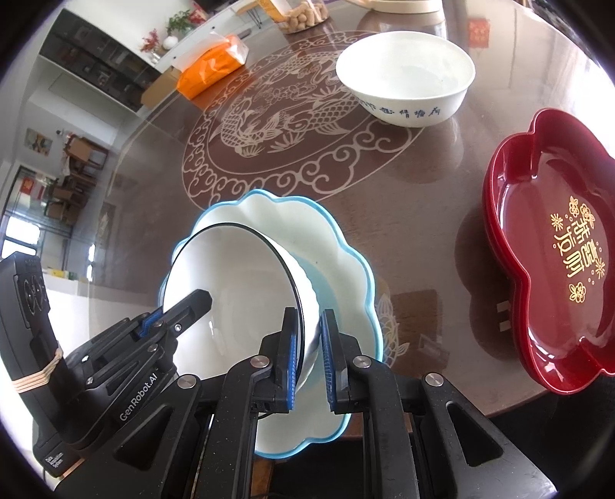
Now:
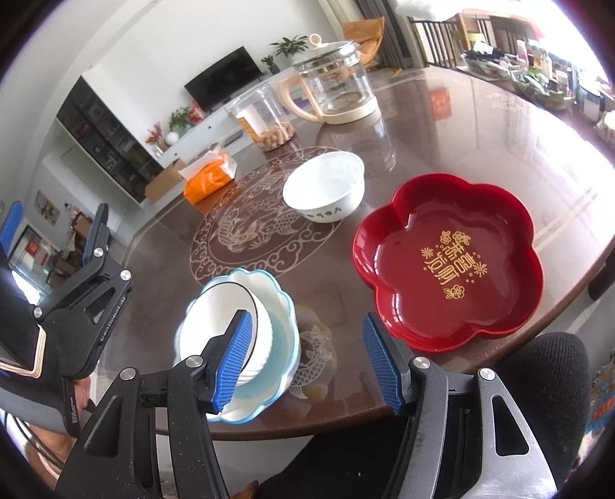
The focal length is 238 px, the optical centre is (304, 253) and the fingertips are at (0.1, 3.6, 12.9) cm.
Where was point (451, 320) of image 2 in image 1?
[570, 334]
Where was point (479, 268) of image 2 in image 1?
[599, 267]
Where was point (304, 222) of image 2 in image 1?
[362, 119]
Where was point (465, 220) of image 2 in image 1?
[588, 192]
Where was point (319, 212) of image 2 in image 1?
[405, 107]
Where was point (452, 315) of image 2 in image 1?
[572, 327]
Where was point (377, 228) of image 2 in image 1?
[512, 161]
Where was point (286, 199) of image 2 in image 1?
[344, 80]
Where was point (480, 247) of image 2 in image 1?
[598, 236]
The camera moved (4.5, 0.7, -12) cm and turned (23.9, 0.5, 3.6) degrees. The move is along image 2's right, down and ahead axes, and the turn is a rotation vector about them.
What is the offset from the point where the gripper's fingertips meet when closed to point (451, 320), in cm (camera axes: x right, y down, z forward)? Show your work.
Match in image 1: (570, 334)
Lens distortion: too large to triangulate
Estimated depth ≈ 16.7 cm
Right of the camera ≈ 12.4 cm
Down from the camera ≈ 5.6 cm
From the fingertips = (right, down, depth) - fingertips = (12.4, 5.6, 16.7) - (0.1, 3.6, 12.9) = (12.3, 2.0, 3.8) cm
Between the fingers? no
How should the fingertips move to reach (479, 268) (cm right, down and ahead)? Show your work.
Match in image 1: (599, 267)
Lens distortion: too large to triangulate
Estimated depth ≈ 17.5 cm
Right of the camera ≈ 16.1 cm
Down from the camera ≈ 1.4 cm
From the fingertips = (right, down, depth) - fingertips = (16.1, 1.4, 17.5) - (0.1, 3.6, 12.9) = (16.0, -2.2, 4.6) cm
Between the fingers? no
